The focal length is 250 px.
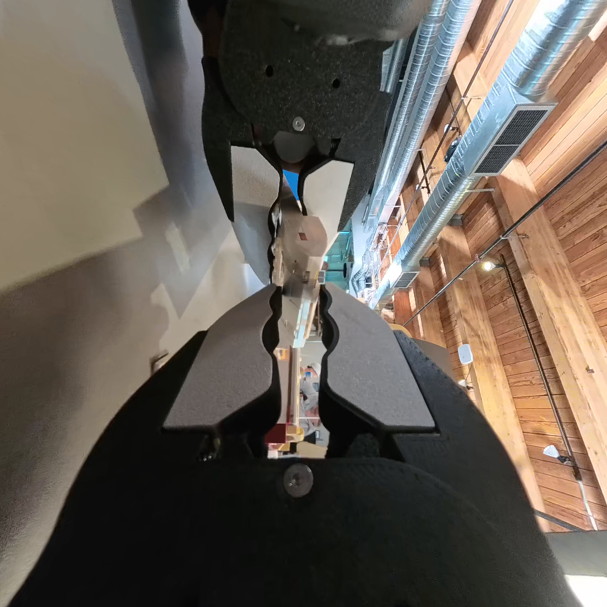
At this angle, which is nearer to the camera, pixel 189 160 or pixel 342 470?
pixel 342 470

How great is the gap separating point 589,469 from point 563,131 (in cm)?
318.0

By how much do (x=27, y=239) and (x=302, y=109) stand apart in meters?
0.118

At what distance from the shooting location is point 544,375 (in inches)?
104.58

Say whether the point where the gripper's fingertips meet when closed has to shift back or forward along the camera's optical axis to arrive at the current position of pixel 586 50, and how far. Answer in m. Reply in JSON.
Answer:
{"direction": "forward", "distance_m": 2.117}

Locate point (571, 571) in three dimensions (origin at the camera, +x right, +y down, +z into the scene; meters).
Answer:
(0.503, 0.502, 0.477)

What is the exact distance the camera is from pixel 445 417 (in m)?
0.065

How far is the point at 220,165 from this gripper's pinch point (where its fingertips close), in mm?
78

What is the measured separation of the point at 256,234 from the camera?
0.160 m

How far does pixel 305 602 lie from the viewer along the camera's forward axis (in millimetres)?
37

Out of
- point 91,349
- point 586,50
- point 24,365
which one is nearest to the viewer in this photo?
point 24,365

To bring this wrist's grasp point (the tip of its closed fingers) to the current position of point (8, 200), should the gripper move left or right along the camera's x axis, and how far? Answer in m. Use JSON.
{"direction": "left", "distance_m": 0.078}

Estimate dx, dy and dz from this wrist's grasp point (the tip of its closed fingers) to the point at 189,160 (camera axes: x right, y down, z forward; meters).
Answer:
(-0.076, -0.087, 0.026)

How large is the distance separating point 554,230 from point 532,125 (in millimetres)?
1082

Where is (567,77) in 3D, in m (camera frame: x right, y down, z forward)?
(2.537, -2.164, 2.443)

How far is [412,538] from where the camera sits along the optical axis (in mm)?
42

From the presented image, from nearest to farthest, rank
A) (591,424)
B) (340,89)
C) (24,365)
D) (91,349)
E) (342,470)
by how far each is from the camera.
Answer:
(342,470), (24,365), (91,349), (340,89), (591,424)

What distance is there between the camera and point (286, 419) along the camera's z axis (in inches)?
9.57

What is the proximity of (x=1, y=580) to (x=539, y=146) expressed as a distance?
4.148 m

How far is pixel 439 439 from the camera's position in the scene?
0.061 metres

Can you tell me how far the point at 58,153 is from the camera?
82 millimetres

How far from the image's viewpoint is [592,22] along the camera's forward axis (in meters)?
1.670

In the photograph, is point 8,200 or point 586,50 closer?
point 8,200

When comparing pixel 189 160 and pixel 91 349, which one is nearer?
pixel 91 349

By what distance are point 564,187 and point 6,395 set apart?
12.375ft

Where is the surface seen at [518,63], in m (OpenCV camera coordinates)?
(1.698, -1.897, 2.010)

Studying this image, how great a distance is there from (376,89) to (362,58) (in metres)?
0.013
